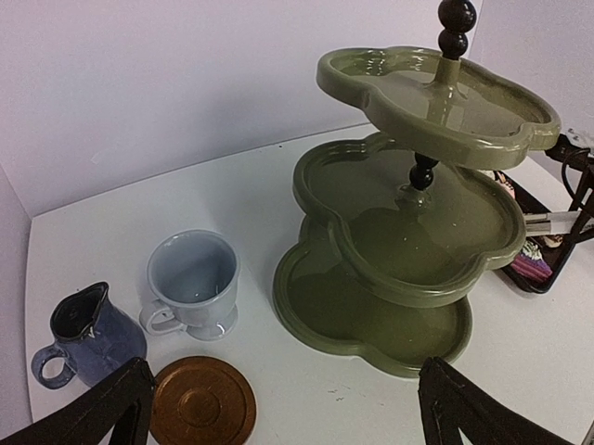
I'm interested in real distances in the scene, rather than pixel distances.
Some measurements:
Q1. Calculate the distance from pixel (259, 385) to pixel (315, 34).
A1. 55.5 cm

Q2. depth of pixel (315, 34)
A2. 51.1 cm

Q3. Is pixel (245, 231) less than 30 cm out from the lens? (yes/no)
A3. No

